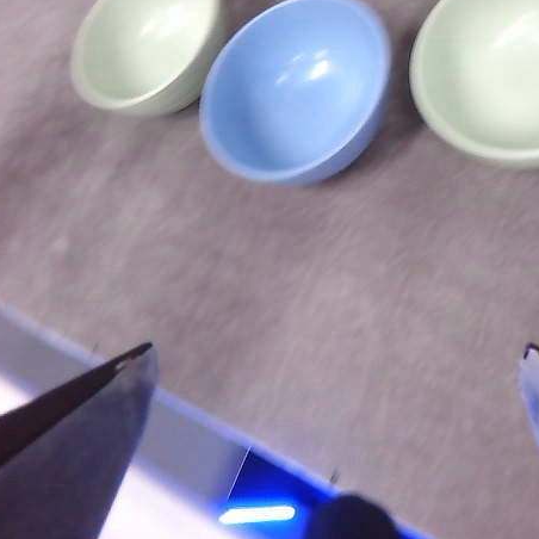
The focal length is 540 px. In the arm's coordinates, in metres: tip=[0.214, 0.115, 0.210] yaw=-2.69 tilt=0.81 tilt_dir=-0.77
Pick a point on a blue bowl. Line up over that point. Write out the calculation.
Blue bowl: pixel (293, 85)
Going straight down, the gripper lands at: (453, 421)
Offset right in the image ~ -0.104 m
Offset up in the image ~ 0.249 m
Image right, in the arm's axes = (cos(yaw), sin(yaw)) = (cos(-2.69), sin(-2.69)) = (-0.900, -0.436)
Image up, in the arm's axes = (-sin(yaw), cos(yaw)) = (0.436, -0.900)
Move = offset right * image right + offset up * image up = -0.104 * (-0.900, -0.436) + 0.249 * (0.436, -0.900) = (0.202, -0.179) m
Target = tip + move = (0.214, 0.115) + (0.202, -0.179) = (0.416, -0.064) m
Distance to move = sqrt(0.202**2 + (-0.179)**2) = 0.270 m
Lined up before the move (within 0.02 m)? 0.270 >= 0.02, so no
